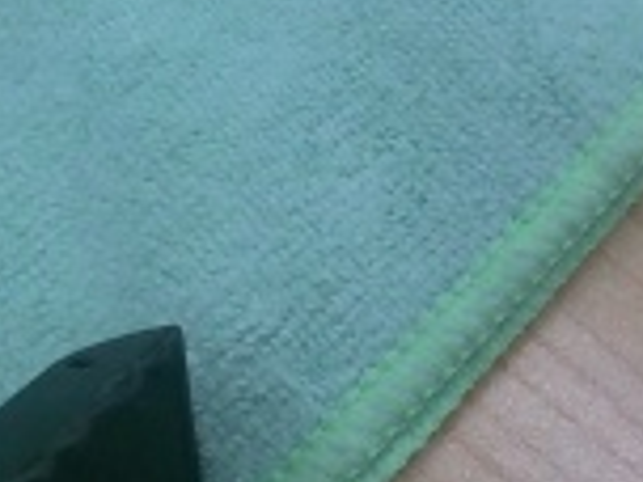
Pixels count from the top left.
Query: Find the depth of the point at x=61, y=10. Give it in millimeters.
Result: about 127 mm
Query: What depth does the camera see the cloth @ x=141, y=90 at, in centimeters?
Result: about 11.7 cm
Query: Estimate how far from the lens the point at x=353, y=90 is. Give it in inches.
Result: about 4.4 in
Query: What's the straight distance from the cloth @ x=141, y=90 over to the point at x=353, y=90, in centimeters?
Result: about 2.5 cm
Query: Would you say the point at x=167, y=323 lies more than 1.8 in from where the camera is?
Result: yes
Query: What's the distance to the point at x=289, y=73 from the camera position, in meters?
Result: about 0.115 m
